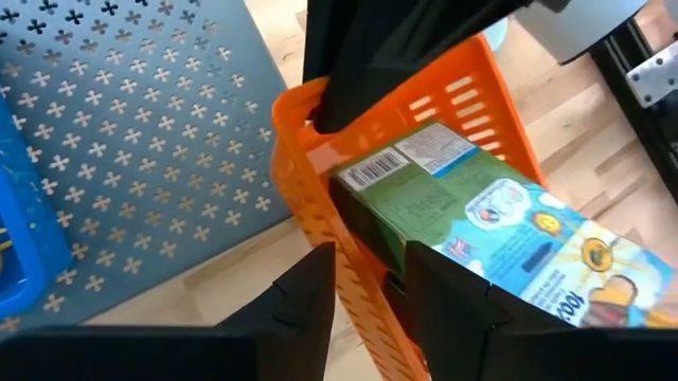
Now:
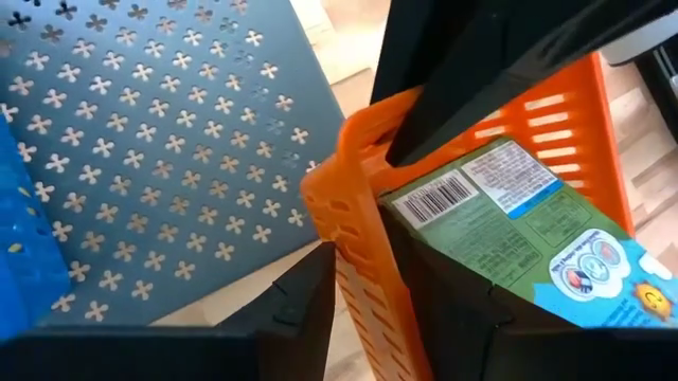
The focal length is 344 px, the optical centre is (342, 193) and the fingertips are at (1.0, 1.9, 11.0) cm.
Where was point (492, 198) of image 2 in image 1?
[419, 165]
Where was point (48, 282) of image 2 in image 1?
[54, 257]
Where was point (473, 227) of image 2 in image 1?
[403, 185]
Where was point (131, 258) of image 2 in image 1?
[123, 240]
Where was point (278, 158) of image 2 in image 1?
[245, 153]
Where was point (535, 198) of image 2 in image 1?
[455, 161]
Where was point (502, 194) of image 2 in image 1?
[428, 161]
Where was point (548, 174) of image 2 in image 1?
[466, 143]
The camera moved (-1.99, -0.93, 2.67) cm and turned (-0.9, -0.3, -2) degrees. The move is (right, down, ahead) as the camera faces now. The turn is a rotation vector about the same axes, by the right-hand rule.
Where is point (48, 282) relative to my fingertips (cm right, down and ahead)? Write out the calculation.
Match in image 1: (54, 257)
Lens distortion: small
Corrected for the turn = (54, 257) rotated by (0.9, 0.3, 2) degrees = (56, 241)
Parallax in y = 241 − 282 = -41 px
Pixels from centre = 241 − 193 = 48 px
Depth = (focal length × move down − pixels from centre × move ahead) / parallax = (344 × (-0.93) − 48 × 2.67) / (-41) = (-319.92 − 128.16) / (-41) = -448.08 / (-41) = 10.9 cm
Right of the camera = (x − centre x) × depth / focal length = (48 − 342) × 10.9 / 344 = -9.3 cm
Down from the camera = (y − centre y) × depth / focal length = (282 − 193) × 10.9 / 344 = 2.8 cm
From the fingertips = (right, down, depth) − fingertips = (-9.3, 2.8, 10.9) − (1.0, 1.9, 11.0) = (-10.3, 0.9, -0.1) cm
Is that point where the fingertips would close? no
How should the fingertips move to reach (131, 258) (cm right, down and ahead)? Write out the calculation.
Match in image 1: (123, 240)
Lens distortion: small
Corrected for the turn = (123, 240) rotated by (0.9, 0.3, 2) degrees = (125, 227)
Parallax in y = 227 − 258 = -31 px
Pixels from centre = 227 − 193 = 34 px
Depth = (focal length × move down − pixels from centre × move ahead) / parallax = (344 × (-0.93) − 34 × 2.67) / (-31) = (-319.92 − 90.78) / (-31) = -410.7 / (-31) = 13.2 cm
Right of the camera = (x − centre x) × depth / focal length = (131 − 342) × 13.2 / 344 = -8.1 cm
Down from the camera = (y − centre y) × depth / focal length = (258 − 193) × 13.2 / 344 = 2.5 cm
From the fingertips = (right, down, depth) − fingertips = (-8.1, 2.5, 13.2) − (1.0, 1.9, 11.0) = (-9.1, 0.6, 2.2) cm
Is that point where the fingertips would close? no
